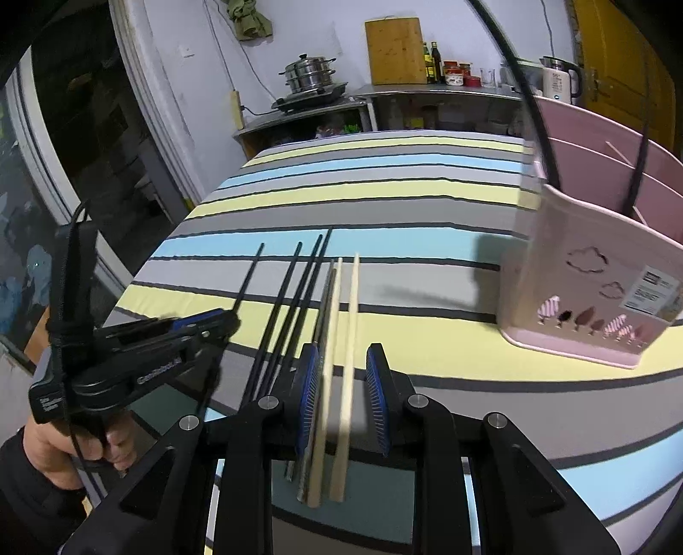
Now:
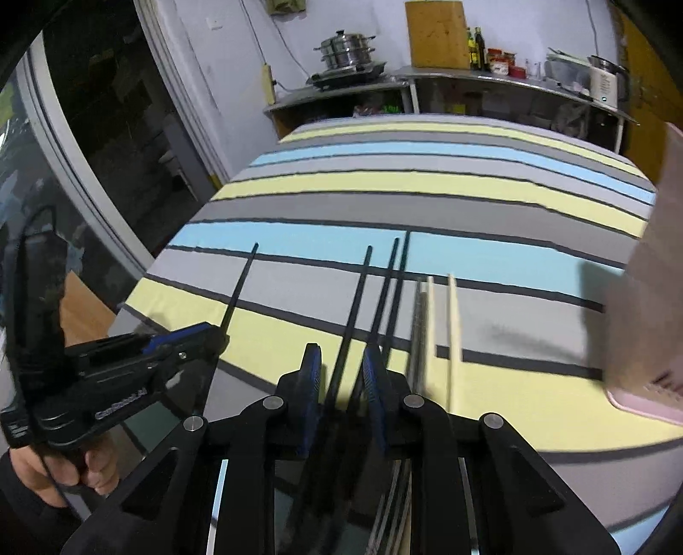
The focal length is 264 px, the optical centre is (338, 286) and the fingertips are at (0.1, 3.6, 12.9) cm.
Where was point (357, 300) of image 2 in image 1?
[287, 280]
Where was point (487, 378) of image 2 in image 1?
[380, 323]
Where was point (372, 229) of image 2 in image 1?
[305, 230]
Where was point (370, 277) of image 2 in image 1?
[298, 263]
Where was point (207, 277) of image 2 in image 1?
[182, 277]
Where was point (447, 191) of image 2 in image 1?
[367, 195]
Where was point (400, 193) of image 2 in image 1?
[330, 201]
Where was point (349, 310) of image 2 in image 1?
[280, 286]
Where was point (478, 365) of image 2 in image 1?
[373, 314]
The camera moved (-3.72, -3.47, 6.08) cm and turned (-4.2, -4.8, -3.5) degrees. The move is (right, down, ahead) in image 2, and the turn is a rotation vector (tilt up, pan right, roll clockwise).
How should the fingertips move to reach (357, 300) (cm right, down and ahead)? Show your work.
Match in image 1: (287, 280)
Lens distortion: small
With the camera's turn undone = (287, 280) rotated by (4.2, 4.8, 3.5) degrees = (310, 258)
Shift in x = 310 - 357 = -47 px
Pixels from centre = 310 - 338 = -28 px
Depth = (focal length * move right - pixels from centre * move ahead) / shift = (264 * (-3.72) - (-28) * 6.08) / (-47) = (-982.08 - (-170.24)) / (-47) = -811.84 / (-47) = 17.3 cm
Right of the camera = (x - centre x) * depth / focal length = (357 - 338) * 17.3 / 264 = 1.2 cm
Down from the camera = (y - centre y) * depth / focal length = (300 - 286) * 17.3 / 264 = 0.9 cm
Offset = (right, down, depth) - fingertips = (1.2, 0.9, 17.3) - (0.1, 3.6, 12.9) = (1.1, -2.7, 4.4) cm
Between the fingers? no
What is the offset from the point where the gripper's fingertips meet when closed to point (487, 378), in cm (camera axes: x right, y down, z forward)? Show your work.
Match in image 1: (380, 323)
Lens distortion: too large to triangulate
Estimated depth ~ 11.8 cm
Right of the camera ~ 7.9 cm
Down from the camera ~ 4.9 cm
Offset = (right, down, depth) - fingertips = (7.9, 4.9, 11.8) - (0.1, 3.6, 12.9) = (7.8, 1.3, -1.1) cm
Between the fingers? no
